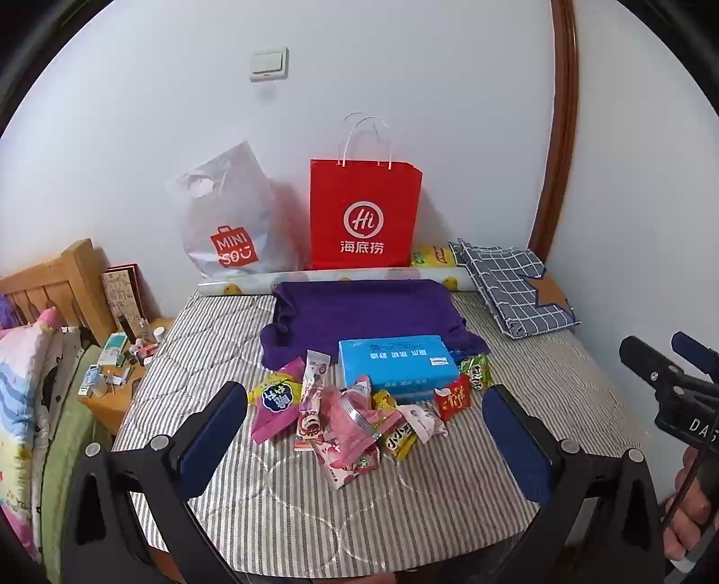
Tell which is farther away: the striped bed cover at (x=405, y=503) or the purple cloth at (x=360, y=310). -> purple cloth
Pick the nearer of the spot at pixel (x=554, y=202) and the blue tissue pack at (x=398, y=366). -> blue tissue pack at (x=398, y=366)
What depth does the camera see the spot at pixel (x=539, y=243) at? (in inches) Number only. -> 29.3
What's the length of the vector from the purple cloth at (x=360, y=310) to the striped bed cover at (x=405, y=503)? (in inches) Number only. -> 14.6
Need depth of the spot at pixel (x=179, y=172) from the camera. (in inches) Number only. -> 20.6
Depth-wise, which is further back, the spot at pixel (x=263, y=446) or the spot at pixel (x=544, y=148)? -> spot at pixel (x=544, y=148)
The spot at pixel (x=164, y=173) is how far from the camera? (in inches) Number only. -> 20.1
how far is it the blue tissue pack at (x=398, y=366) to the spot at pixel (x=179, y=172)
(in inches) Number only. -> 26.8
